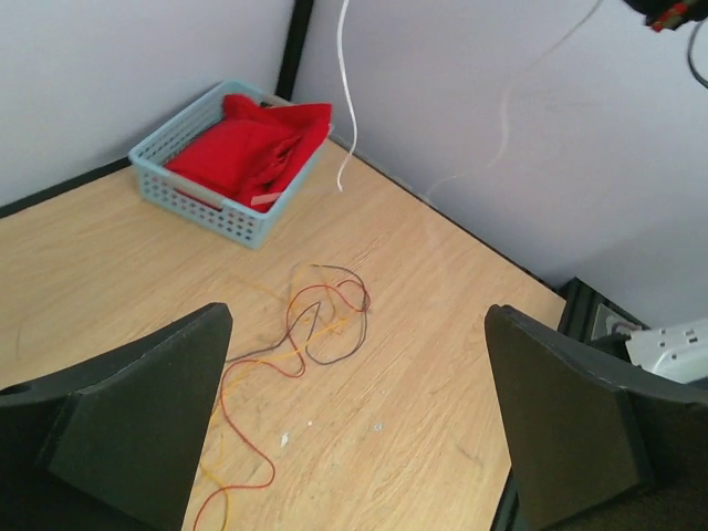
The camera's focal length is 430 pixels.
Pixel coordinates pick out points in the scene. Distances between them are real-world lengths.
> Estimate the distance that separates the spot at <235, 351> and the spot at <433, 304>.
roughly 31.6 centimeters
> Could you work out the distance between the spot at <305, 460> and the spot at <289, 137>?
roughly 48.0 centimeters
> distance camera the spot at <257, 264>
roughly 63.2 centimeters
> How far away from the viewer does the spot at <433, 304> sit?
roughly 68.8 centimeters
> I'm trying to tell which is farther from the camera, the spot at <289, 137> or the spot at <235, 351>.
the spot at <289, 137>
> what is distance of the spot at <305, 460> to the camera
roughly 47.8 centimeters
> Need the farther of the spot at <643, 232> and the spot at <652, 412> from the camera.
the spot at <643, 232>
